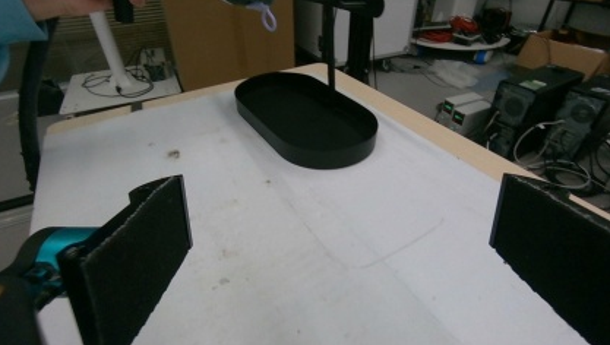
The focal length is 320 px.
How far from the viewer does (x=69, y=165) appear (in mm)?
441

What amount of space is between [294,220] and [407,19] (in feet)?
8.068

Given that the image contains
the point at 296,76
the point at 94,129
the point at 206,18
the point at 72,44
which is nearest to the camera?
the point at 94,129

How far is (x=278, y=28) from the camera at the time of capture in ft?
6.495

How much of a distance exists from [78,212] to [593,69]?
2.506 m

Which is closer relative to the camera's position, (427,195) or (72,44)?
(427,195)

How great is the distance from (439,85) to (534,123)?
0.950 meters

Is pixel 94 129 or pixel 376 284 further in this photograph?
pixel 94 129

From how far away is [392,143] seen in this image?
46.7 centimetres

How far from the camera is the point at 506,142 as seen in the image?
4.683ft

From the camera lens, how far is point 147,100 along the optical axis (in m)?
2.050

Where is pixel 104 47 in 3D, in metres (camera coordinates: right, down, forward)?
(-1.333, -0.832, 2.105)

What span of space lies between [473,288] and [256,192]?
0.247m

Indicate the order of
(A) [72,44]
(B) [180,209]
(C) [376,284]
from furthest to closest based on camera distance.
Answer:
(A) [72,44], (C) [376,284], (B) [180,209]

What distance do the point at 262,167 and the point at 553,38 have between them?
2.602 meters

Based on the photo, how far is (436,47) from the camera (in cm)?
253.2

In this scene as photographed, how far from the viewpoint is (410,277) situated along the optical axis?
0.951 ft

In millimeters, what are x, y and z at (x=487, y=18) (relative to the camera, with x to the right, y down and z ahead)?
(1545, -1305, 2666)

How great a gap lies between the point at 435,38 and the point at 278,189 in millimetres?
2674

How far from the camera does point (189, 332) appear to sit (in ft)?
0.832

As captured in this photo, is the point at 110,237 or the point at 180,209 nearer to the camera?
the point at 110,237

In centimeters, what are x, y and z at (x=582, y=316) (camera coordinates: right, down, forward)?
(5.6, 2.9, 6.3)

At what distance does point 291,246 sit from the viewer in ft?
1.053
